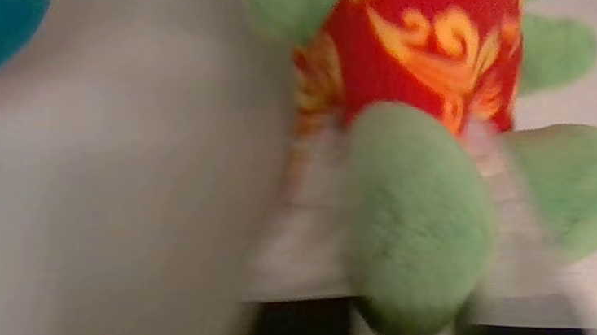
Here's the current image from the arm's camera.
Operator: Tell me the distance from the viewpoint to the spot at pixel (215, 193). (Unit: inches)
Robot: 6.6
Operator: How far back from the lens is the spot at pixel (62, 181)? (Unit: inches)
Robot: 6.0
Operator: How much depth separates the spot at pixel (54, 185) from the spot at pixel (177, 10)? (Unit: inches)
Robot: 2.2
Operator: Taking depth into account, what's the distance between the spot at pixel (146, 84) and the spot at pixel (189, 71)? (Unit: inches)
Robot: 0.6
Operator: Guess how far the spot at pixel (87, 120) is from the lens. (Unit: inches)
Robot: 6.6
